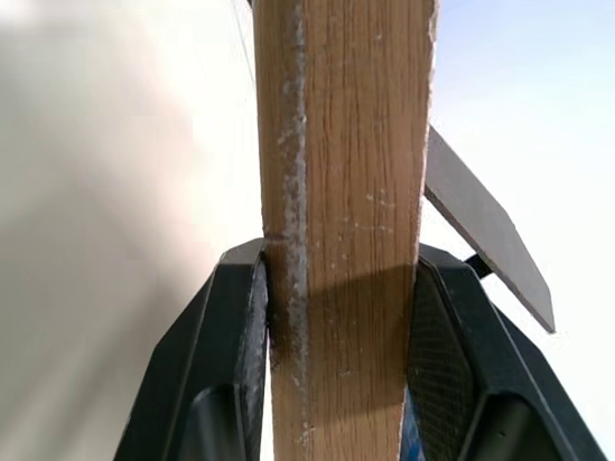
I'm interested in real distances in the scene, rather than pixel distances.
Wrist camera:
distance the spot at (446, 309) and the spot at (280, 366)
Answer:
3.4cm
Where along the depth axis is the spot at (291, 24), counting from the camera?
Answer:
6.7cm
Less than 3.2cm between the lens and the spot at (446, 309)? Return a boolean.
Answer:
false
